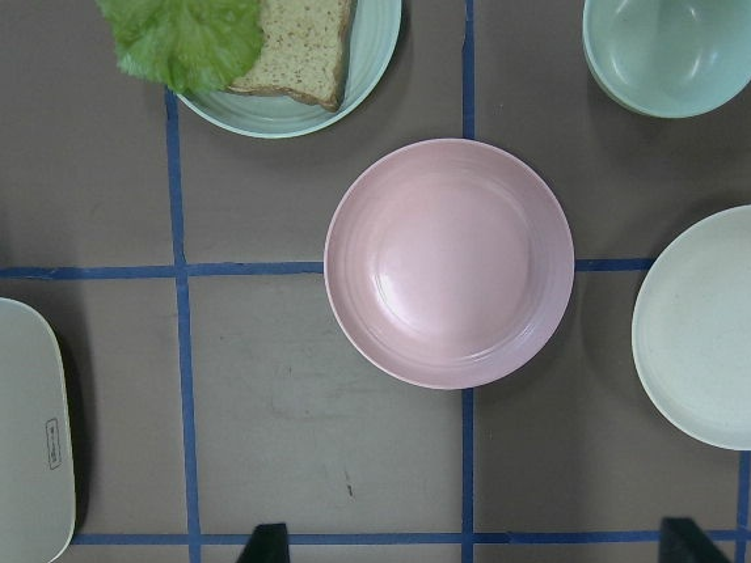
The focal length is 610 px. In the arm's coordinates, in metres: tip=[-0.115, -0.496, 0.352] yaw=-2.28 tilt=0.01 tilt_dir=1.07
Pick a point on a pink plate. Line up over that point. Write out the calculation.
Pink plate: at (450, 254)
Going straight down, the gripper lands at: (442, 337)
Gap right in the image: about 0.007 m
Gap up in the image: about 0.072 m
Image right, in the arm's axes = (cos(yaw), sin(yaw)) = (cos(-2.28), sin(-2.28)) = (-0.651, -0.759)
Image up, in the arm's axes = (-sin(yaw), cos(yaw)) = (0.759, -0.651)
Move = gap right * image right + gap up * image up = 0.007 * (-0.651, -0.759) + 0.072 * (0.759, -0.651) = (0.050, -0.052) m
Target = tip + move = (-0.115, -0.496) + (0.050, -0.052) = (-0.065, -0.548) m
Length of the move = sqrt(0.050^2 + (-0.052)^2) = 0.072 m
Already lined up (within 0.02 m)? 0.072 >= 0.02, so no
